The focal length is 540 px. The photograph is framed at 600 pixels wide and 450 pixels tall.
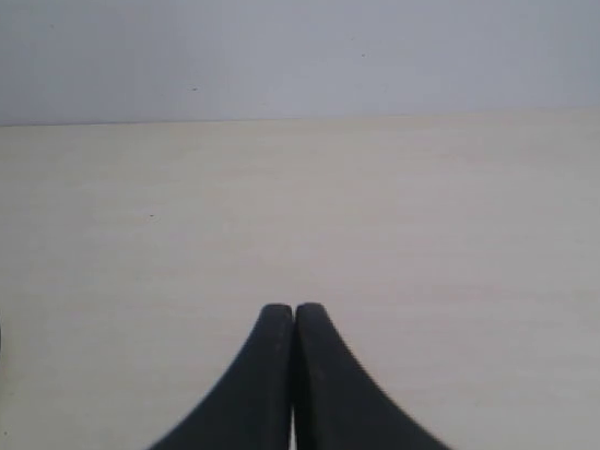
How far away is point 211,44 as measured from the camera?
609 millimetres

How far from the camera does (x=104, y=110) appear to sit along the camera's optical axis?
0.66 m

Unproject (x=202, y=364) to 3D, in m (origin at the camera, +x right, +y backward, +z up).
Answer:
(-0.063, -0.357, -0.091)

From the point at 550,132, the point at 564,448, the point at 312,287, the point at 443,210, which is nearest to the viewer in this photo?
the point at 564,448

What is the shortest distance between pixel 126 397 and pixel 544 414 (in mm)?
249

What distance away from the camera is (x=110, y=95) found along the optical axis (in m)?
0.65

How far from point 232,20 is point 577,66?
16.18 inches

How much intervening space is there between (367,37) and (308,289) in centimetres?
33.5

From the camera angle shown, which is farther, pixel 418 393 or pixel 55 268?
pixel 55 268

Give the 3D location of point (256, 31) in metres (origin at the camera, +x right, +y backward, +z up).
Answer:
(-0.049, -0.599, 0.219)

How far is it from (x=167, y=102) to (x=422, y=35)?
1.030 feet

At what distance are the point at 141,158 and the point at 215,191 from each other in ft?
0.39

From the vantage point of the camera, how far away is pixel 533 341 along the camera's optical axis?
1.210 feet

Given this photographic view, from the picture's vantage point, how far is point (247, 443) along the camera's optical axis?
0.07 meters

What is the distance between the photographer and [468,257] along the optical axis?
17.44 inches

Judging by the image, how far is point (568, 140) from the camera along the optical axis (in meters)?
0.61

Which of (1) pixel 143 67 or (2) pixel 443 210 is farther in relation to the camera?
(1) pixel 143 67

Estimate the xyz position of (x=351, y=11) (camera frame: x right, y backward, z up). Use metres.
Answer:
(0.057, -0.587, 0.236)

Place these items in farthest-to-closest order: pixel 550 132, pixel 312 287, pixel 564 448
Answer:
pixel 550 132
pixel 312 287
pixel 564 448

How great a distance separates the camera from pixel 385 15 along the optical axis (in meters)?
0.59

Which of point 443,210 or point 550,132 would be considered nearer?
point 443,210

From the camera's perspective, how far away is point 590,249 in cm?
44.8

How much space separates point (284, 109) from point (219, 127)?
8.5 centimetres
